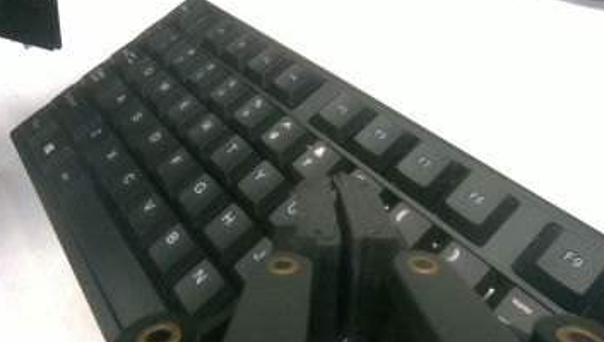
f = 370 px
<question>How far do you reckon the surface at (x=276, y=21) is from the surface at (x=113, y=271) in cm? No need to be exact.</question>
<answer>16 cm</answer>
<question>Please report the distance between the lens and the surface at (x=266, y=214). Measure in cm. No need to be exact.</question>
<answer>13 cm</answer>
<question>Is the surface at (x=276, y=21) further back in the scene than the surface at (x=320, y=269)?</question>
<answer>yes</answer>
